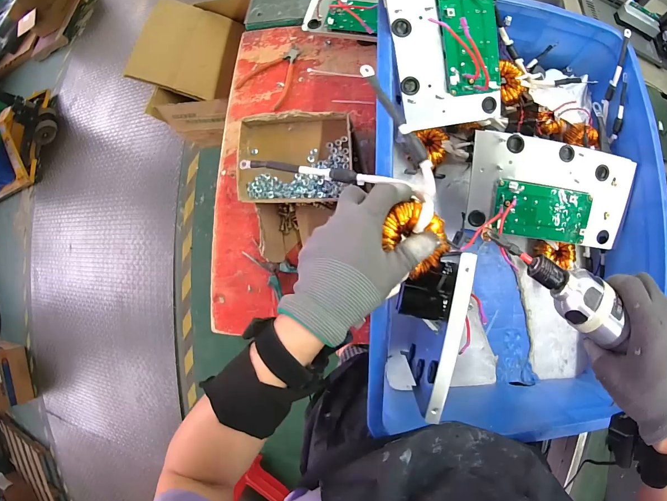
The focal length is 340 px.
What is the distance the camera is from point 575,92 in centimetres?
43.3

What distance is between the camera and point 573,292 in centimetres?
19.2

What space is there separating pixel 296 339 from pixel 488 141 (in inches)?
14.55

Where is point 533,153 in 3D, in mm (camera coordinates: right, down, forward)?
(276, -137, 402)

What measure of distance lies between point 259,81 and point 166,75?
424 mm

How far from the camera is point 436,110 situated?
422mm

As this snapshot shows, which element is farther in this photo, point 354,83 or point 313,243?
point 354,83

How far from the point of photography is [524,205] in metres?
0.429

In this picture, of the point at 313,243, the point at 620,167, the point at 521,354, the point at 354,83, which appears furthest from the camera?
the point at 354,83

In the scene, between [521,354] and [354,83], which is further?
[354,83]

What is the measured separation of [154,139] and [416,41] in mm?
1508

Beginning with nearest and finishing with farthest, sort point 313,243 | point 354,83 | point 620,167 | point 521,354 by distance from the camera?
1. point 313,243
2. point 620,167
3. point 521,354
4. point 354,83

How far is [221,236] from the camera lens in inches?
22.81

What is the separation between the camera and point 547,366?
1.570 ft

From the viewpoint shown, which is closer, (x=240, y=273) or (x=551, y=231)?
(x=551, y=231)

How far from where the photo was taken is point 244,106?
1.947 ft

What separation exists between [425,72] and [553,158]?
214mm

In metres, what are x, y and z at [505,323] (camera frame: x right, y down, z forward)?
(0.288, 0.122, 0.513)

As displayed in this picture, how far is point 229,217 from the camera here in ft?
1.911

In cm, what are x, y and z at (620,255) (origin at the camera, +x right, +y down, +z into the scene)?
(46.3, 0.6, 40.8)

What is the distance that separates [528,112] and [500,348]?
0.400 metres

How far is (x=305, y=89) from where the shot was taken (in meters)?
0.579

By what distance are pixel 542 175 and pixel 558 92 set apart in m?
0.175
